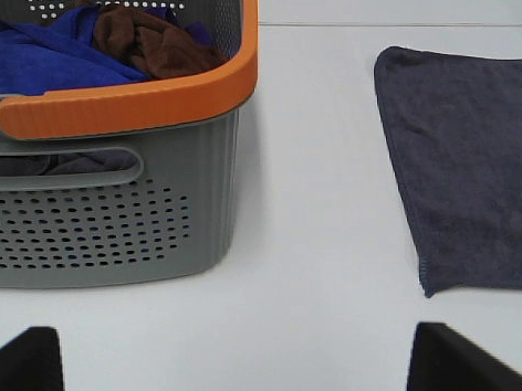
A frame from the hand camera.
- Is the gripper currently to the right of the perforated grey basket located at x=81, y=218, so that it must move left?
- Yep
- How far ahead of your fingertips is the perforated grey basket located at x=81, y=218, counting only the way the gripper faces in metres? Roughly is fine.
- Around 0.24 m to go.
